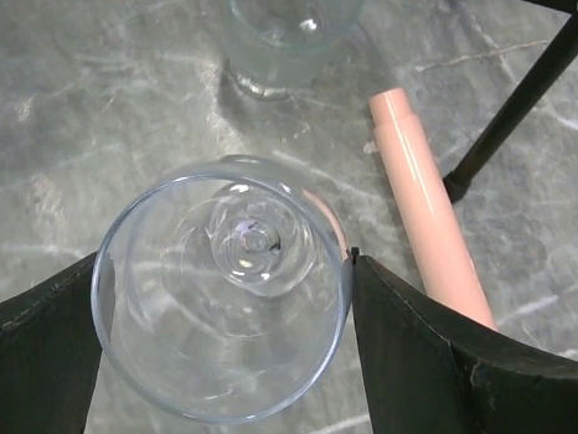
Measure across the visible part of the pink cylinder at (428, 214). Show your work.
Physical size ≈ 3.2 cm
Edges: (403, 224), (452, 206)
Size in the image = sqrt((452 - 403)^2 + (224 - 206)^2) = 52 px
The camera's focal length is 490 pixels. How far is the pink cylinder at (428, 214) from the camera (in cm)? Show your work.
Depth = focal length * physical size / size in the image = 490 * 3.2 / 52 = 30.2 cm
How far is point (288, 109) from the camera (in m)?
0.339
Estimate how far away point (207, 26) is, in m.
0.338
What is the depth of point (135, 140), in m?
0.331
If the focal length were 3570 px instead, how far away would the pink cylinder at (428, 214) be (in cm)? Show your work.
Depth = focal length * physical size / size in the image = 3570 * 3.2 / 52 = 219.7 cm
